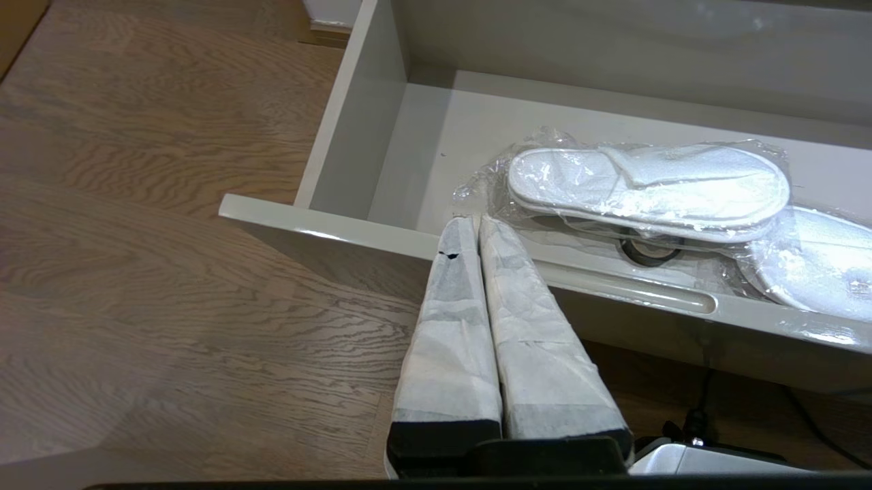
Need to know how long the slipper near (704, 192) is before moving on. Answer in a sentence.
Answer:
It's about 0.277 metres long.
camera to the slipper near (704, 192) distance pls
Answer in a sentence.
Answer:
It's roughly 0.442 metres from the lens.
